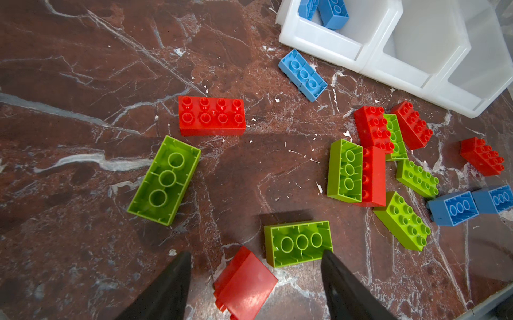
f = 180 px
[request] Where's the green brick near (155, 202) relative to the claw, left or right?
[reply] Left.
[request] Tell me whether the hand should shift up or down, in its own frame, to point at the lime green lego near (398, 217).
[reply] Down.
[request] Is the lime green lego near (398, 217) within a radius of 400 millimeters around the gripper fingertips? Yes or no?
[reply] Yes.
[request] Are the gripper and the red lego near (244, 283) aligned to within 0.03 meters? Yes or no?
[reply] No.
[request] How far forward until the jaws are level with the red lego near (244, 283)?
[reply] 2.3 centimeters.
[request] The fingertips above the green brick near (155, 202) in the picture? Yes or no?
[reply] No.
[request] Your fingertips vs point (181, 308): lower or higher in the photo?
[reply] Higher.
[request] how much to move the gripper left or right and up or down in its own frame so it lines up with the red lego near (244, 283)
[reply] Left 0.7 centimeters; down 5.5 centimeters.
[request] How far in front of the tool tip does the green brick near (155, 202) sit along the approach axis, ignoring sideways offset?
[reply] 5.4 centimeters.
